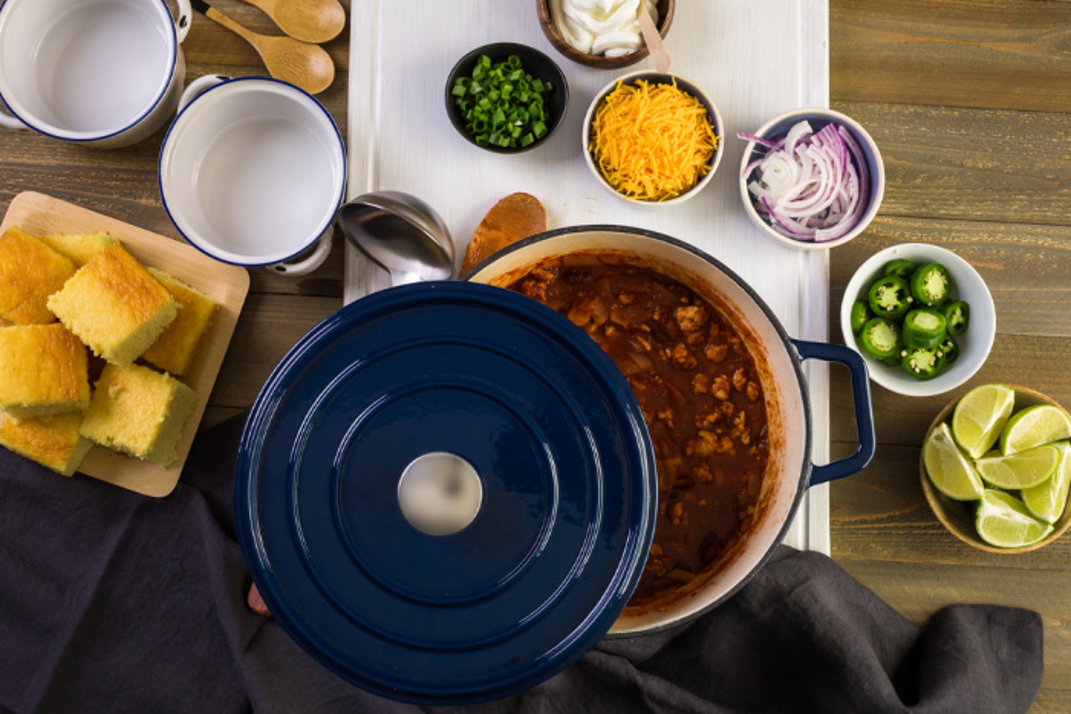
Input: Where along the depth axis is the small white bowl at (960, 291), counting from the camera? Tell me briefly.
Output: 29.1 in from the camera.
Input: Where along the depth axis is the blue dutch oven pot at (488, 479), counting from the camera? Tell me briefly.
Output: 21.3 in from the camera.
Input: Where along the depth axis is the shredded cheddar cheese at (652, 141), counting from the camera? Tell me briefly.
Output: 27.2 in from the camera.
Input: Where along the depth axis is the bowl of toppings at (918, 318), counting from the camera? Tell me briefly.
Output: 28.2 in from the camera.
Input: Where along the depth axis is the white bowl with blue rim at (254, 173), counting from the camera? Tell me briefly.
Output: 28.6 in from the camera.
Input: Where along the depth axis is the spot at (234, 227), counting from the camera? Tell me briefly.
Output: 28.4 in from the camera.
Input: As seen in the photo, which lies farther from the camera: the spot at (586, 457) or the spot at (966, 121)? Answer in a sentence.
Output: It's the spot at (966, 121).
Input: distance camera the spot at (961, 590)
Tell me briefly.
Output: 30.6 in or so.
